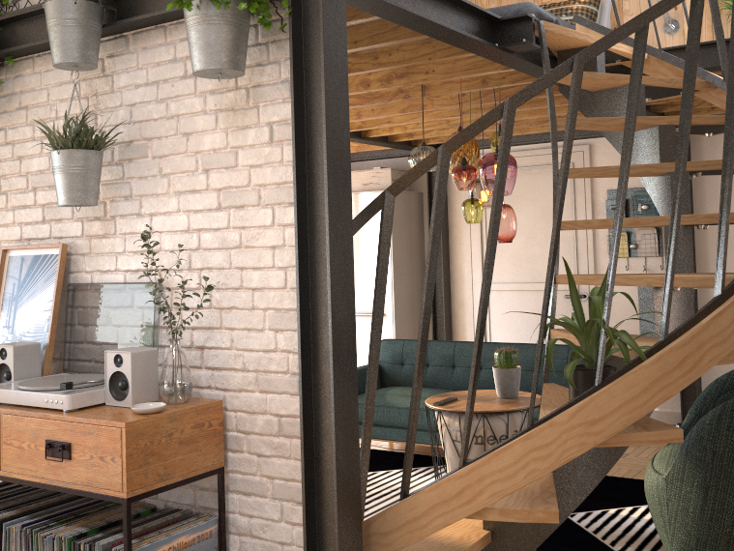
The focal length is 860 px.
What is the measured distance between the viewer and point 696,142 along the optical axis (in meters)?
6.63

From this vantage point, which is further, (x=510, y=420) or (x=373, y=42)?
(x=510, y=420)

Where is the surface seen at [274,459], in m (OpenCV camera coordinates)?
(-0.31, 0.62, 2.98)

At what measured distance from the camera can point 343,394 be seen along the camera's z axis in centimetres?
275

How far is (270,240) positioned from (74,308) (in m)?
1.05

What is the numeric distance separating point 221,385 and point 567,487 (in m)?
1.29

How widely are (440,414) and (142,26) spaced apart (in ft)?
8.35

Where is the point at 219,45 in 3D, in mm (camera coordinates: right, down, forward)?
(-476, -739, 2733)

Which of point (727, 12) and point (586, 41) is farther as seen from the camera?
point (727, 12)

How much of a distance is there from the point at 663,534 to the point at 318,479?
179 cm

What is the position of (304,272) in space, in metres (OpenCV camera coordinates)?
(-0.20, -0.01, 2.79)

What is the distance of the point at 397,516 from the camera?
2.84 metres

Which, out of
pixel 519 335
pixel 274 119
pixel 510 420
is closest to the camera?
pixel 274 119

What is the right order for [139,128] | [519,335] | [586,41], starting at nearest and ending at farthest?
[139,128] < [586,41] < [519,335]

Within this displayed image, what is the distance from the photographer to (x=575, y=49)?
13.6 ft

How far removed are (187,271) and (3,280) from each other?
103 centimetres

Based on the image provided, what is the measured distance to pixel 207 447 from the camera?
9.85 ft

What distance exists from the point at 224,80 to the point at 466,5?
1142 millimetres

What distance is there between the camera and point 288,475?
295 centimetres

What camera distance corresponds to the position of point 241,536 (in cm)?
308

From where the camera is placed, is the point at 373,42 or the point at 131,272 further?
the point at 373,42

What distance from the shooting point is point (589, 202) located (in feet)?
23.4

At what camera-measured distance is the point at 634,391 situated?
2.60m
